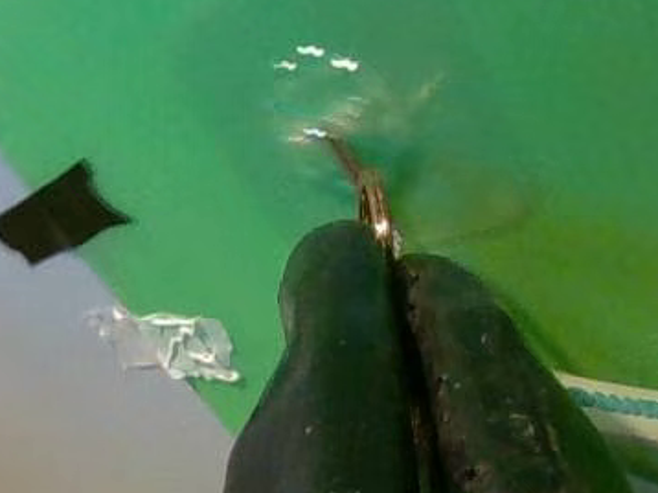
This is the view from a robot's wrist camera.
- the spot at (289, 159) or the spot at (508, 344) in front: the spot at (508, 344)
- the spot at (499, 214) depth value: 5 inches
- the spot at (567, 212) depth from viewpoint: 5 inches
